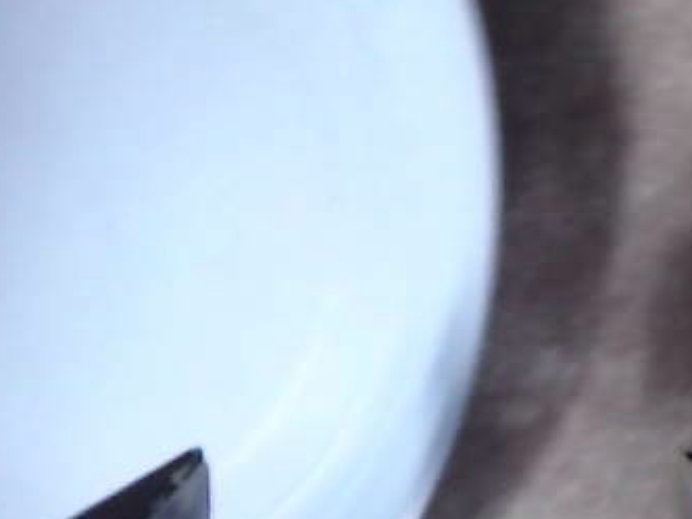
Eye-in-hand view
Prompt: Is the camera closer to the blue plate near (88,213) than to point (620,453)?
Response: no

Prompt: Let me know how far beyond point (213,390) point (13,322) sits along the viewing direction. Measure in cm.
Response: about 3 centimetres

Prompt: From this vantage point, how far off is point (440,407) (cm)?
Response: about 15 centimetres

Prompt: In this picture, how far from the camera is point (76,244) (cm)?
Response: about 22 centimetres

